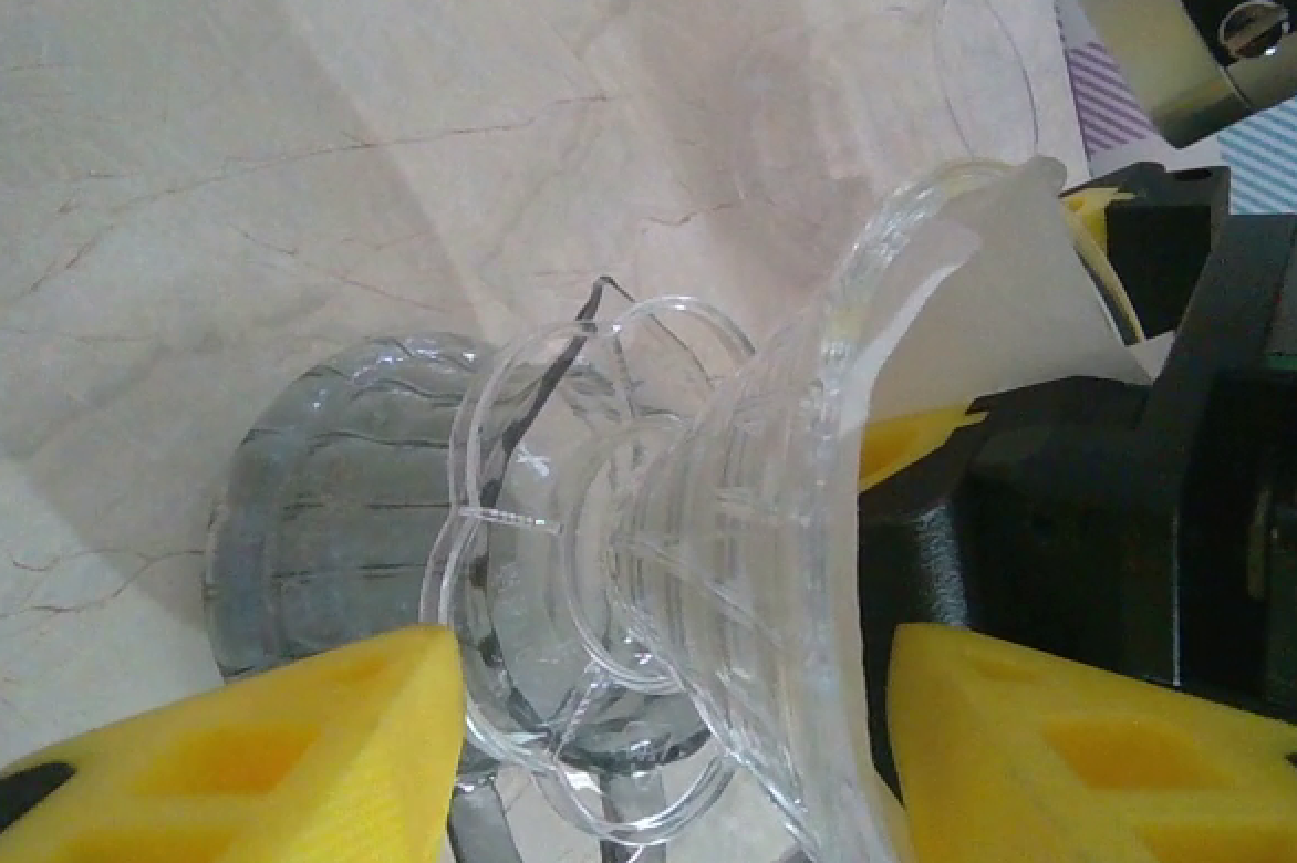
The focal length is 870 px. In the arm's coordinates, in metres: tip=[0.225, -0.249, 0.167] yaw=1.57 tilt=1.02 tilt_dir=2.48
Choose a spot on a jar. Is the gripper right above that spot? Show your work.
Jar: pixel (326, 516)
Spot straight below the gripper: (221, 634)
Gap right in the picture: about 0.008 m
Gap up in the picture: about 0.024 m
Picture right, in the arm's axes = (cos(yaw), sin(yaw)) = (cos(1.57), sin(1.57)) = (0.001, 1.000)
Picture up, in the arm's axes = (-sin(yaw), cos(yaw)) = (-1.000, 0.001)
Move = gap right * picture right + gap up * picture up = 0.008 * (0.001, 1.000) + 0.024 * (-1.000, 0.001) = (-0.024, 0.008) m
Target = tip + move = (0.225, -0.249) + (-0.024, 0.008) = (0.201, -0.241) m
Distance to move = sqrt((-0.024)^2 + 0.008^2) = 0.025 m
Lined up (within 0.02 m)? 0.025 >= 0.02, so no
